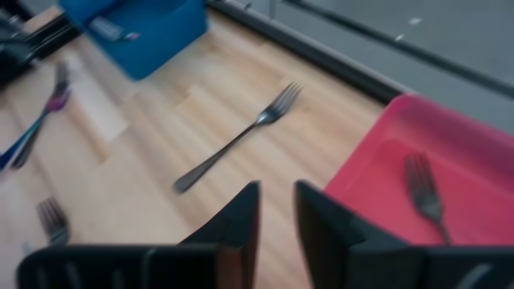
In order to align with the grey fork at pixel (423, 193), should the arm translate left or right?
right
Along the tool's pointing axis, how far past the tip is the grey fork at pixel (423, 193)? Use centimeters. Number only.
13.6
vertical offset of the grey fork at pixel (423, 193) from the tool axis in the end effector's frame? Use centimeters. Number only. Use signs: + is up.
-8.2
